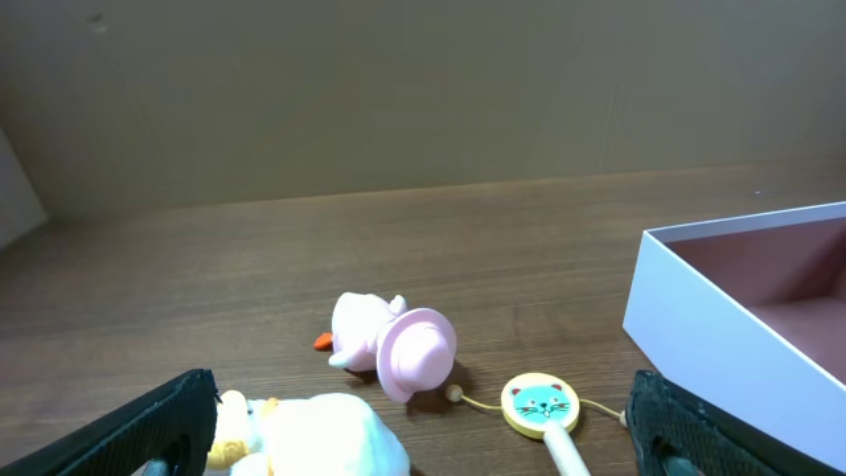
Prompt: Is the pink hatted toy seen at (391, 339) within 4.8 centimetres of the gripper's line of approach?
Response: no

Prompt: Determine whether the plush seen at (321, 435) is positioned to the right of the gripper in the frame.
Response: no

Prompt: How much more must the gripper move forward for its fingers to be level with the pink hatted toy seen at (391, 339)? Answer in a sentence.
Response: In the gripper's forward direction, the gap from the tips to the pink hatted toy seen at (391, 339) measures 15.2 centimetres.

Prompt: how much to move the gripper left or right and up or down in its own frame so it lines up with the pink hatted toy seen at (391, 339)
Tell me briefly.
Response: Go 2.1 centimetres left and 11.0 centimetres down.

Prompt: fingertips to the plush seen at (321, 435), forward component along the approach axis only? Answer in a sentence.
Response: The plush seen at (321, 435) lies ahead of the gripper tips, along the gripper axis, by 7.5 centimetres.

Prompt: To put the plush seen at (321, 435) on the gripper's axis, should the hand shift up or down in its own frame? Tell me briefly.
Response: Move the gripper down.

